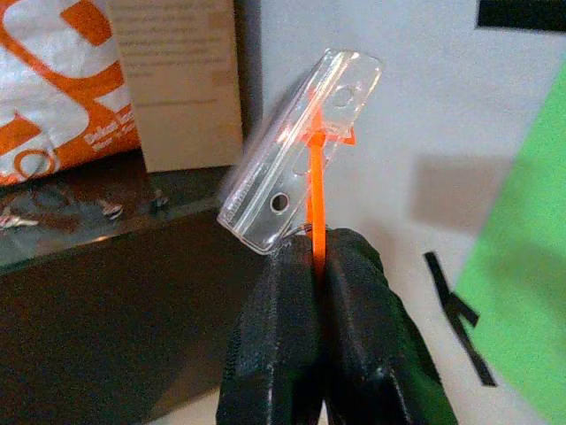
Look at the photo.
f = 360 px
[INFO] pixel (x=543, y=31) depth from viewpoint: 0.218 m
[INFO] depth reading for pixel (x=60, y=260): 0.469 m
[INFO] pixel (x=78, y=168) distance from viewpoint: 0.621 m
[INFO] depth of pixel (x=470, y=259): 0.306 m
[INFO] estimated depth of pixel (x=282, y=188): 0.116 m
